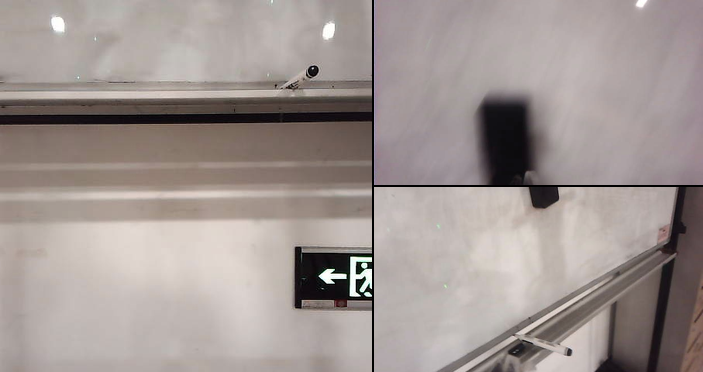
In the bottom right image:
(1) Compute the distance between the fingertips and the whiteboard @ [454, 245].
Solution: approximately 32.6 cm
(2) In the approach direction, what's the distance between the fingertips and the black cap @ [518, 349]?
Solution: approximately 31.4 cm
